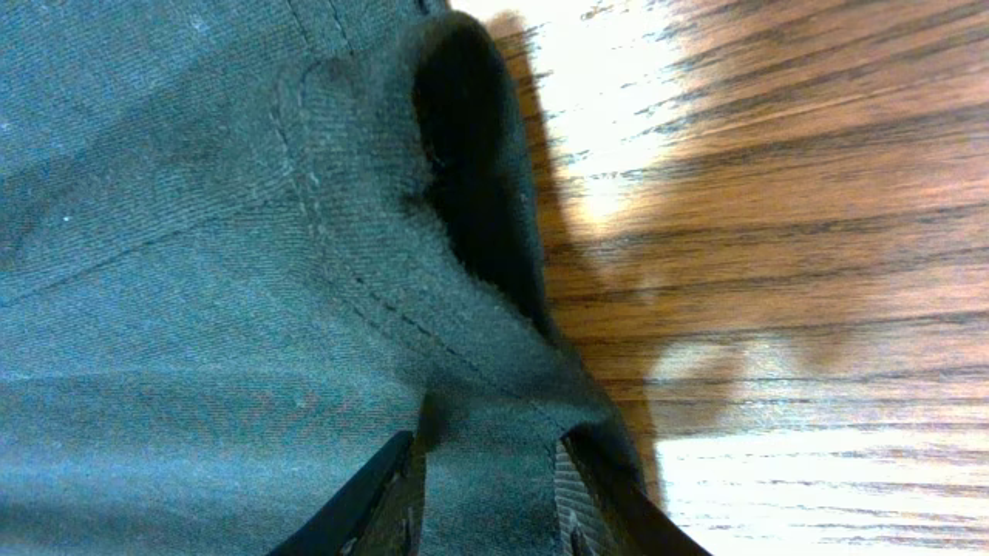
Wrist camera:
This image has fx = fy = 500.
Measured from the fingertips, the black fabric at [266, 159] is 66 millimeters away.
